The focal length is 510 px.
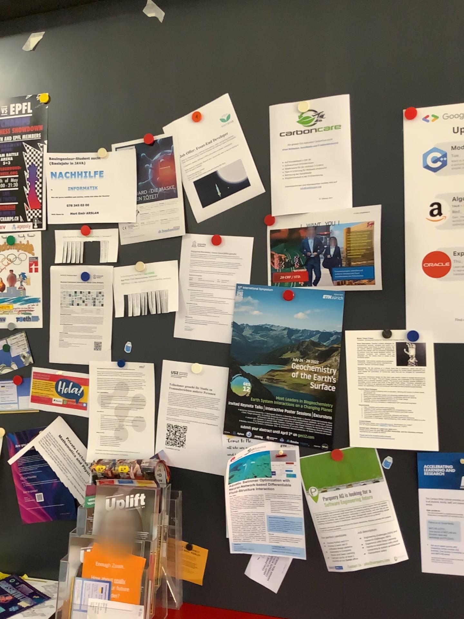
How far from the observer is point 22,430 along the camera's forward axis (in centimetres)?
161

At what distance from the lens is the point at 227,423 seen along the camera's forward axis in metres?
1.41

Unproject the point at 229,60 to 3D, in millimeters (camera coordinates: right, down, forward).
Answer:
(-4, -670, 1425)

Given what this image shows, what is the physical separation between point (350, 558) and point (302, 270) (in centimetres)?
74

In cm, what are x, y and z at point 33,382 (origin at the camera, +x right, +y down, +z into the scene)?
(-61, 25, 160)

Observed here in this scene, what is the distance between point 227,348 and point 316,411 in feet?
0.96

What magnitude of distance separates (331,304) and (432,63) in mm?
648

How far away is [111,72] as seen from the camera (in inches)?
60.2

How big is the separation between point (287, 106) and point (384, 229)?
0.42 metres

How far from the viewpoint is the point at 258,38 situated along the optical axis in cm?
140

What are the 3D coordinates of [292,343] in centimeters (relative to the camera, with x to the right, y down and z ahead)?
(16, 11, 137)

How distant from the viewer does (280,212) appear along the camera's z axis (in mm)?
1381

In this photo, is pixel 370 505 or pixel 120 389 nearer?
pixel 370 505

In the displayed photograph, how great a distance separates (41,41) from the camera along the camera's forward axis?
5.24 feet

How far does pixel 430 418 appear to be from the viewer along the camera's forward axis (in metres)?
1.26

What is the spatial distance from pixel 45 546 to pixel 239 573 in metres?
0.61

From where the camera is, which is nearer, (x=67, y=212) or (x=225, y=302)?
(x=225, y=302)

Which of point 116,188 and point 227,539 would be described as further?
point 116,188

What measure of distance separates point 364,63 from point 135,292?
873 mm

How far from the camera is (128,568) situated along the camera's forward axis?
1.29m

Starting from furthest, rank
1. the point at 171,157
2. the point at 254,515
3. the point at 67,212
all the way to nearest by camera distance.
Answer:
the point at 67,212 > the point at 171,157 > the point at 254,515

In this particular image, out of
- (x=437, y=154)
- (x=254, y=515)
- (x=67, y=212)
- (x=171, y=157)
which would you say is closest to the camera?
(x=437, y=154)

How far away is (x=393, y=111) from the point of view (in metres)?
1.30
